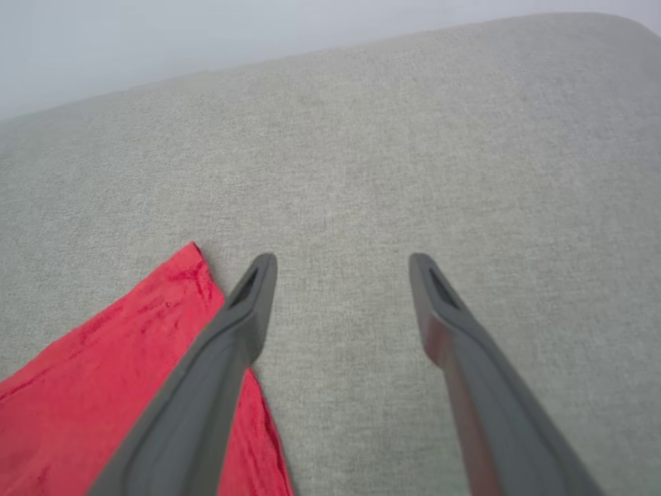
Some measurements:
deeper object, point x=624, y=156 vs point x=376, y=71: point x=376, y=71
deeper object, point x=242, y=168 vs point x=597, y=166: point x=242, y=168
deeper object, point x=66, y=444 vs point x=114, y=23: point x=114, y=23
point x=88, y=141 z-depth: 34.5 centimeters
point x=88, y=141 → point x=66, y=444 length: 28.7 centimeters
